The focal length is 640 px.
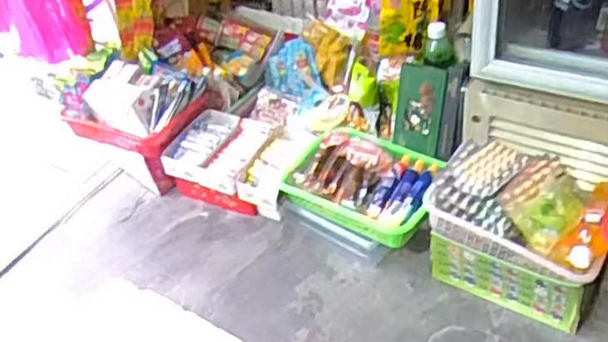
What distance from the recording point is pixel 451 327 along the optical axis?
3.352ft

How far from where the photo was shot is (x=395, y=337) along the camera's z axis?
1.021 metres

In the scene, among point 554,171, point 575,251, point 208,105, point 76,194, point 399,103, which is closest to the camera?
point 575,251

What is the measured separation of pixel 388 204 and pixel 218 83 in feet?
1.528

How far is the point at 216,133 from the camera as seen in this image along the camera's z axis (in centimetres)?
127.5

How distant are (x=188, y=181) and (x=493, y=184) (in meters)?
0.577

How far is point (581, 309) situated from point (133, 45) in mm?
965

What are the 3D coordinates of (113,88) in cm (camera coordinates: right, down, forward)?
(-37.0, -16.0, 125.0)

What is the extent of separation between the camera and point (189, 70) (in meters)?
1.308

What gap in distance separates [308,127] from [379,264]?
1.044 ft

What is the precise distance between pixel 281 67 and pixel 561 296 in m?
0.727

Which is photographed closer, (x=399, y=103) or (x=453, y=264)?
(x=453, y=264)

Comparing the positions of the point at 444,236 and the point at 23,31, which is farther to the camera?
the point at 23,31

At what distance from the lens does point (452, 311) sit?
1.038m

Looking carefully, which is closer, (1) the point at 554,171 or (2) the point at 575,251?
(2) the point at 575,251

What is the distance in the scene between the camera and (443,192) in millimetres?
1026

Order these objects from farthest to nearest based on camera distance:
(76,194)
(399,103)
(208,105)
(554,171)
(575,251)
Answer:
(76,194) → (208,105) → (399,103) → (554,171) → (575,251)

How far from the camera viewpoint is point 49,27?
1.200m

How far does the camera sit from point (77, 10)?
1254mm

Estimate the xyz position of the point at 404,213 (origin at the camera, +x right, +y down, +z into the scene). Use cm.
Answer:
(16.1, 6.9, 103.9)

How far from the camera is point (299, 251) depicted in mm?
1187

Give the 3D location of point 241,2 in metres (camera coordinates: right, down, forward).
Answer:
(-0.139, -0.373, 1.428)

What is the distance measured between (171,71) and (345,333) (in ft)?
2.071
